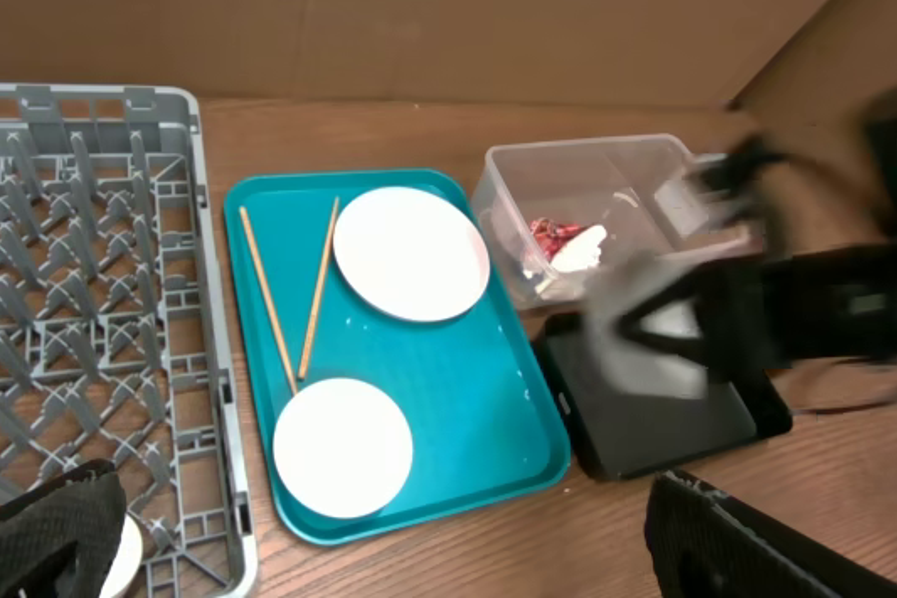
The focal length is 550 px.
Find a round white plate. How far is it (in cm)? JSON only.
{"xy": [409, 246], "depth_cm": 64.6}
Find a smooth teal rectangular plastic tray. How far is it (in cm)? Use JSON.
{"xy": [455, 368], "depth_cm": 58.5}
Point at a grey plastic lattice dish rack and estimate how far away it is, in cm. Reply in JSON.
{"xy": [39, 356], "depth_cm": 47.8}
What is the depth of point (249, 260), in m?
0.589
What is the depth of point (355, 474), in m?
0.468
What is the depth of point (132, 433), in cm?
47.1
